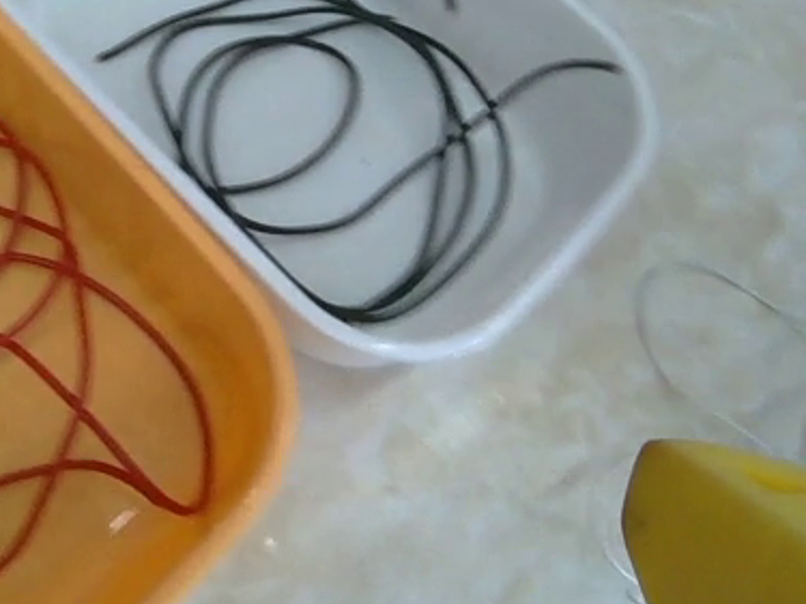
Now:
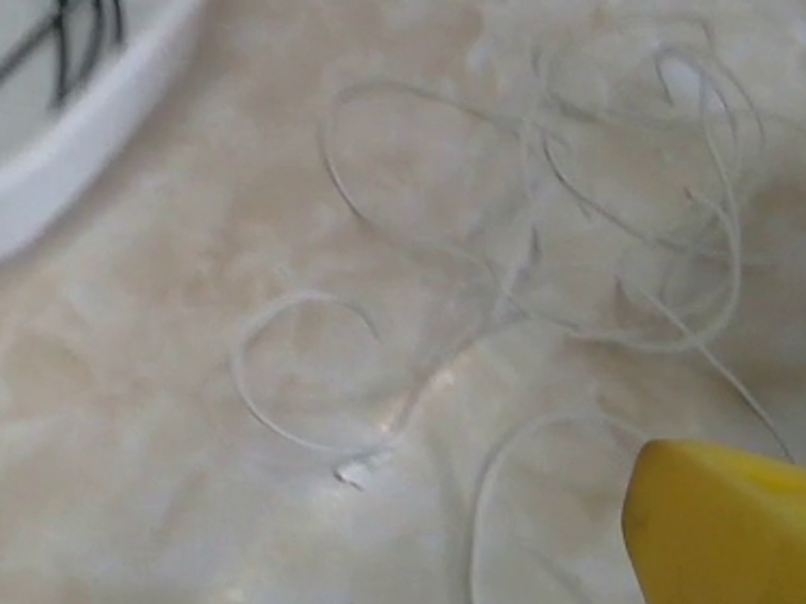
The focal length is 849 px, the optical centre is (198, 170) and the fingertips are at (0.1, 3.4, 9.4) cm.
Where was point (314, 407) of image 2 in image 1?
[616, 536]
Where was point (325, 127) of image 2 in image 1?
[642, 295]
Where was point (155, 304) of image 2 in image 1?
[499, 421]
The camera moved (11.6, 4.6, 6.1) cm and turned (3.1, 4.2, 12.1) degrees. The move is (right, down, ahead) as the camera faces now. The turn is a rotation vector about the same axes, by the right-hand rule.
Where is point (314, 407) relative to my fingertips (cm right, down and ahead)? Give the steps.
Match in image 1: (616, 536)
Lens distortion: small
With the camera's turn undone = (616, 536) rotated by (-3.1, -4.2, -12.1) degrees = (620, 488)
Shift in x = 620 - 314 = 306 px
Pixels from centre = 620 - 198 = 422 px
Depth = (focal length * move right - pixels from centre * move ahead) / shift = (849 * 11.6 - 422 * 6.1) / 306 = (9848.4 - 2574.2) / 306 = 7274.2 / 306 = 23.8 cm
Right of the camera = (x - centre x) * depth / focal length = (314 - 198) * 23.8 / 849 = 3.3 cm
Down from the camera = (y - centre y) * depth / focal length = (407 - 170) * 23.8 / 849 = 6.6 cm
Offset = (right, down, depth) - fingertips = (3.3, 6.6, 23.8) - (0.1, 3.4, 9.4) = (3.2, 3.2, 14.4) cm
Between the fingers? no
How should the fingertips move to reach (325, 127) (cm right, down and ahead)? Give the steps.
Match in image 1: (642, 295)
Lens distortion: small
With the camera's turn undone = (642, 295) rotated by (-3.1, -4.2, -12.1) degrees = (589, 250)
Shift in x = 589 - 325 = 264 px
Pixels from centre = 589 - 198 = 391 px
Depth = (focal length * move right - pixels from centre * move ahead) / shift = (849 * 11.6 - 391 * 6.1) / 264 = (9848.4 - 2385.1) / 264 = 7463.3 / 264 = 28.3 cm
Right of the camera = (x - centre x) * depth / focal length = (325 - 198) * 28.3 / 849 = 4.2 cm
Down from the camera = (y - centre y) * depth / focal length = (127 - 170) * 28.3 / 849 = -1.4 cm
Offset = (right, down, depth) - fingertips = (4.2, -1.4, 28.3) - (0.1, 3.4, 9.4) = (4.1, -4.8, 18.9) cm
Between the fingers? no
